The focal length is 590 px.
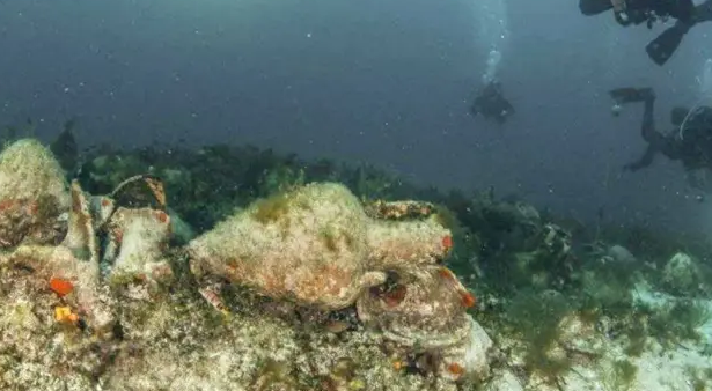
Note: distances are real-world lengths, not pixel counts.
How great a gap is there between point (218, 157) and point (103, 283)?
18.5ft

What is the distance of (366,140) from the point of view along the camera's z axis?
57260mm

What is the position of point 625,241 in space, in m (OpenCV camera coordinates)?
(4.71, 0.80, 10.25)

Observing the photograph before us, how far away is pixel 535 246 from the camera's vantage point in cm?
623

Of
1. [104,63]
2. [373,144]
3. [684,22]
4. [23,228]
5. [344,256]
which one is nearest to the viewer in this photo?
[344,256]

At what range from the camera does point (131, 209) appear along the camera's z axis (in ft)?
13.2

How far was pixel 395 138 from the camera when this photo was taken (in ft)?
195

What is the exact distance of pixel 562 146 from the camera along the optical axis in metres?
60.4

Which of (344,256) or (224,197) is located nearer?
(344,256)

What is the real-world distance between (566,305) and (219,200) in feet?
12.7

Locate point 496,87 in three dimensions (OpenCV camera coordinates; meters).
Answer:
(6.10, -4.71, 25.53)

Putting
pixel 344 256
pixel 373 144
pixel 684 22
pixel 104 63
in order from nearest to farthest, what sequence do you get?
pixel 344 256, pixel 684 22, pixel 373 144, pixel 104 63

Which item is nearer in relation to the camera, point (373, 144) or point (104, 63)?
point (373, 144)

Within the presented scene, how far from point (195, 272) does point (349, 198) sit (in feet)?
3.91

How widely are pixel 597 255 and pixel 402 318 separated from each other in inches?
186

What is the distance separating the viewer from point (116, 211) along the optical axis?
4.12 metres

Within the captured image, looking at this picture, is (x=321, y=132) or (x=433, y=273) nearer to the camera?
(x=433, y=273)

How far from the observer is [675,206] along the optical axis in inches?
1278

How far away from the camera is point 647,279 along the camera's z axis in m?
6.46

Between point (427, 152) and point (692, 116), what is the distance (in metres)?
38.1

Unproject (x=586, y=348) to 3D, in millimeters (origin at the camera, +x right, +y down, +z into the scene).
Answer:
(1830, 1218, 4692)

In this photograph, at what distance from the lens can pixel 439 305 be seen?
385 centimetres

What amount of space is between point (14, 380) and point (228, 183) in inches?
180
